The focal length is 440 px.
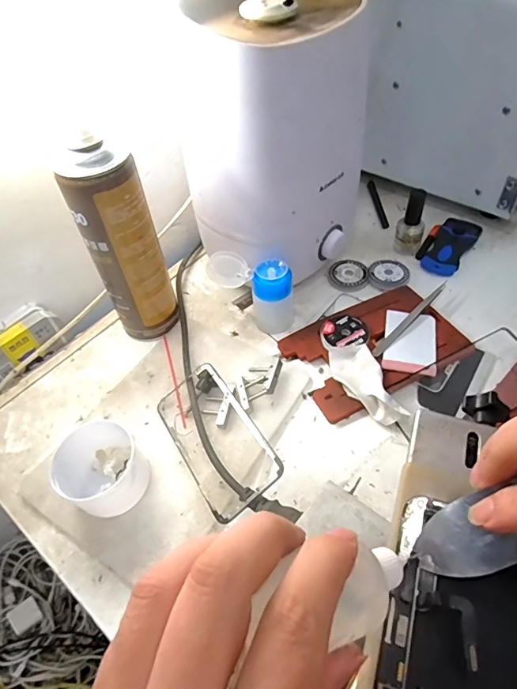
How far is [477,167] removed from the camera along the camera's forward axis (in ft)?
1.736

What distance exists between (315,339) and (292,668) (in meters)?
0.361

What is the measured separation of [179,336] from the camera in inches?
18.97

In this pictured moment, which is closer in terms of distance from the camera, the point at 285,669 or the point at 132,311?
the point at 285,669

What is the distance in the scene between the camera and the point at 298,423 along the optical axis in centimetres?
41.9

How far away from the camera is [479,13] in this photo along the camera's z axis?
1.429 ft

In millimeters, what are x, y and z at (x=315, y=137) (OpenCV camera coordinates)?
(51, -186, 401)

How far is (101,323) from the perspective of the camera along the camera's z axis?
1.695 feet

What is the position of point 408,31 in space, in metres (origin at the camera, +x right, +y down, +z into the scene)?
(0.163, -0.341, 0.483)

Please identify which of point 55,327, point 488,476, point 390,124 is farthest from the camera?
point 390,124

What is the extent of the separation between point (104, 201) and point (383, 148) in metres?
0.395

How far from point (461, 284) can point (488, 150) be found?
15.5cm

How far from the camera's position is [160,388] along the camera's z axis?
444 mm

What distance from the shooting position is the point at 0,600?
0.761 m

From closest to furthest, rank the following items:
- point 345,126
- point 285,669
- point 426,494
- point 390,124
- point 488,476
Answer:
point 285,669 → point 488,476 → point 426,494 → point 345,126 → point 390,124

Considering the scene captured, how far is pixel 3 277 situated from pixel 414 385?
41.8 centimetres

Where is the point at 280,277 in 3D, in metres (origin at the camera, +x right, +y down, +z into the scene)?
(0.022, -0.067, 0.444)

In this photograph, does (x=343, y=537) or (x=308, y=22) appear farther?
(x=308, y=22)

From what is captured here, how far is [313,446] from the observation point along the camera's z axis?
404 mm

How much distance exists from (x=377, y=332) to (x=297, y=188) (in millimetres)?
166

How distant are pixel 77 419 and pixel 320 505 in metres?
0.266

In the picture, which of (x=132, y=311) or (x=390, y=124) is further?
(x=390, y=124)

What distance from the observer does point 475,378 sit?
437mm
